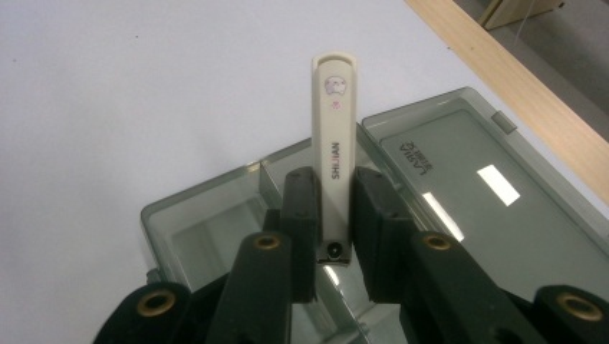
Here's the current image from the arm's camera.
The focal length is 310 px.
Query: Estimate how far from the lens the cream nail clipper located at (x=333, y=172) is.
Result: approximately 8.6cm
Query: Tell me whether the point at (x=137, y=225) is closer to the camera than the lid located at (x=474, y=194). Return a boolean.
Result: true
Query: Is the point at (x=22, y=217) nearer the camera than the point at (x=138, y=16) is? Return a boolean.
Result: true
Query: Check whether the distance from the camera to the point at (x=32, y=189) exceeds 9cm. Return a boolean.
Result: true
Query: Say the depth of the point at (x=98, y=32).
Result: approximately 25.0cm
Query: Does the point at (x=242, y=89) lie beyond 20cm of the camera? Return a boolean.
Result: true
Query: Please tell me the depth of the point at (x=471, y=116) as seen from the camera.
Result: approximately 25.4cm
